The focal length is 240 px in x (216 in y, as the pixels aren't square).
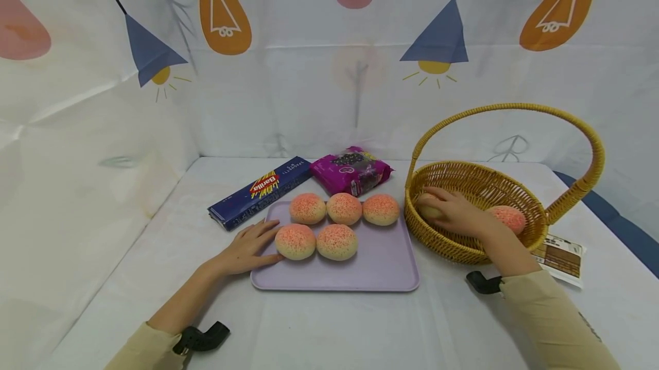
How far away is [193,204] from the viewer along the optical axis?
0.554 metres

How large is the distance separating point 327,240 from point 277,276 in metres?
0.121

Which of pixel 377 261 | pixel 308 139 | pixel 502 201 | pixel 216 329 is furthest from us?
pixel 308 139

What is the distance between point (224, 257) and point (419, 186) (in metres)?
0.446

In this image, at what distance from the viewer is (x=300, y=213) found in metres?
0.474

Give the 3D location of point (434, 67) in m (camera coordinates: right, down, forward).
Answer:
(0.220, -0.278, 0.495)

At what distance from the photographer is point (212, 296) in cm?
39.5

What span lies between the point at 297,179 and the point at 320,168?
0.071 m

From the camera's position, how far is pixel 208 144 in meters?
0.669

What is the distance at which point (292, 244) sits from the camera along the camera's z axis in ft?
1.343

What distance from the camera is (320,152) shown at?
66.7 cm

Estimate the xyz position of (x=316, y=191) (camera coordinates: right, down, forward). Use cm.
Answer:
(-3.2, 1.4, 59.4)

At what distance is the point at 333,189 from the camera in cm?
54.6

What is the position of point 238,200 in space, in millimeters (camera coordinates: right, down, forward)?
(-203, 36, 528)

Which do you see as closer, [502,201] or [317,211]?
[317,211]

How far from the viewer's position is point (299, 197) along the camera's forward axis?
19.17 inches

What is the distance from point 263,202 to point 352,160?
239mm

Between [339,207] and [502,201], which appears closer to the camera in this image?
[339,207]

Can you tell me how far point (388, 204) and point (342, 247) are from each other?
13.5 cm

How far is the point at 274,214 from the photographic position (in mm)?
529

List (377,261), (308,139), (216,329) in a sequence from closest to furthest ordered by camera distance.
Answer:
1. (216,329)
2. (377,261)
3. (308,139)

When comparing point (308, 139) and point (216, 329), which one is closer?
point (216, 329)

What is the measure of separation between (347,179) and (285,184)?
153 mm
